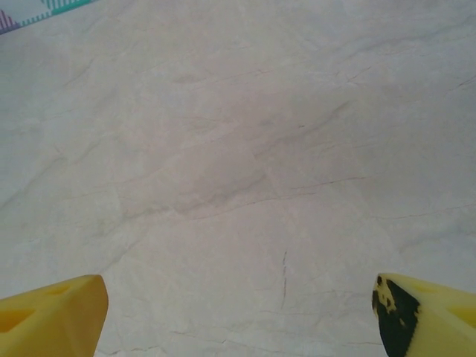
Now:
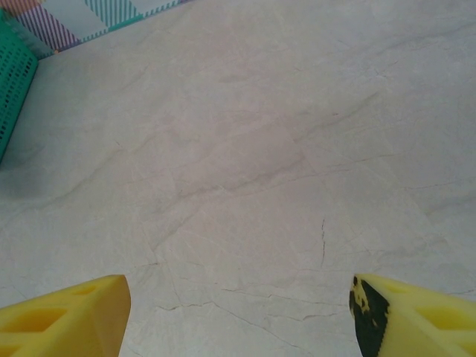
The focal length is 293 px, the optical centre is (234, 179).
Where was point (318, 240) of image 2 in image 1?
[279, 277]
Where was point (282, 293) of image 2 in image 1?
[238, 339]
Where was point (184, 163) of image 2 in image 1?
[131, 177]
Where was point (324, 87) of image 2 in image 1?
[289, 93]
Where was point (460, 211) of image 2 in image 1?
[436, 248]
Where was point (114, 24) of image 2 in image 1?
[58, 7]
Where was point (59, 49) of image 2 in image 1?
out of view
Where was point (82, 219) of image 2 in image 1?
[14, 240]
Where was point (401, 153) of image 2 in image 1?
[373, 176]
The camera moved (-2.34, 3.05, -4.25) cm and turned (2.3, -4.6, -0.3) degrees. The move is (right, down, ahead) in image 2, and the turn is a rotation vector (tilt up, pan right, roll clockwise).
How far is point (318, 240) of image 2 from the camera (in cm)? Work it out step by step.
Same point in image 1: (279, 277)
Lens distortion: small
Without the rotation = (279, 277) rotated by (-2.3, 4.6, 0.3) degrees = (304, 292)
Shift in y = 292 - 240 = 52 px
Pixels from centre = 292 - 179 = 113 px
Depth = (focal length * move down - pixels from centre * move ahead) / shift = (293 * 3.05 - 113 * (-4.25)) / 52 = (893.65 - (-480.25)) / 52 = 1373.9 / 52 = 26.4 cm
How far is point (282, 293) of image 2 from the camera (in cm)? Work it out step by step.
Same point in image 1: (238, 339)
Lens distortion: small
Without the rotation = (238, 339) rotated by (-2.3, 4.6, 0.3) degrees = (261, 355)
Shift in y = 355 - 293 = 62 px
Pixels from centre = 355 - 179 = 176 px
Depth = (focal length * move down - pixels from centre * move ahead) / shift = (293 * 3.05 - 176 * (-4.25)) / 62 = (893.65 - (-748)) / 62 = 1641.65 / 62 = 26.5 cm
